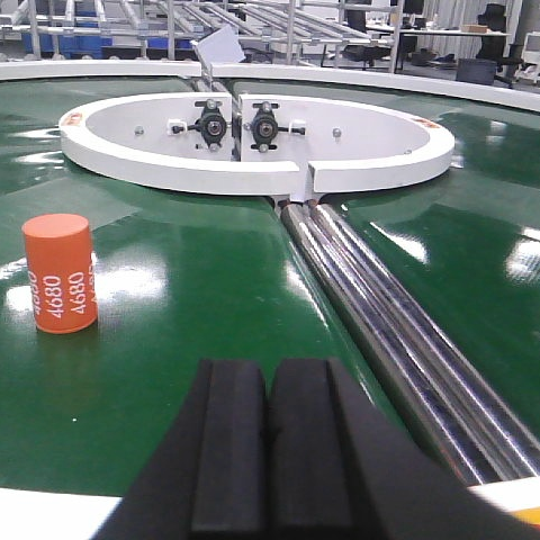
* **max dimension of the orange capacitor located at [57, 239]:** 88 mm
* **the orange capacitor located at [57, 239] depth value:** 383 mm
